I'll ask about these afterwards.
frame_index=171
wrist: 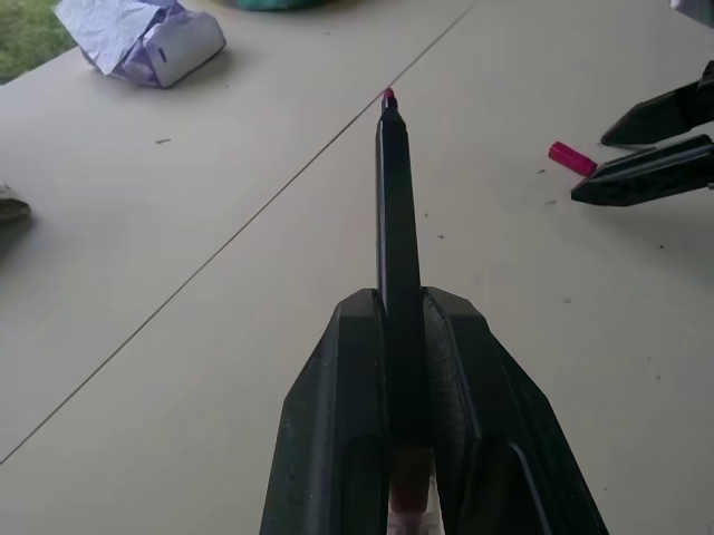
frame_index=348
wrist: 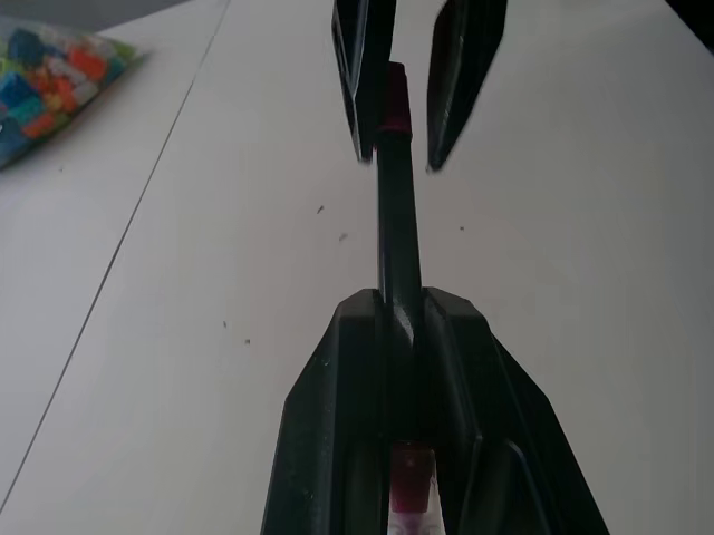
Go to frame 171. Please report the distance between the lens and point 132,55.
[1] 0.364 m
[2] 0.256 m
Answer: 1
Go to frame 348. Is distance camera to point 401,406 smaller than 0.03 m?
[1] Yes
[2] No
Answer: 2
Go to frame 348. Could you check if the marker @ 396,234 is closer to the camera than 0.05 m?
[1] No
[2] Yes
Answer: 1
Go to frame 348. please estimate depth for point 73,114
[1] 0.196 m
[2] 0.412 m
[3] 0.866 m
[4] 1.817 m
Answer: 2
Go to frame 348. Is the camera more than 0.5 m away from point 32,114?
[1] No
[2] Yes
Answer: 1
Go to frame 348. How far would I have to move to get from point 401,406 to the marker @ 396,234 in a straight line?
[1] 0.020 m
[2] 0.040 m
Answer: 2
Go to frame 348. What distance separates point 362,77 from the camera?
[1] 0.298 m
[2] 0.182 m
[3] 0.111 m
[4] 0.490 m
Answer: 3
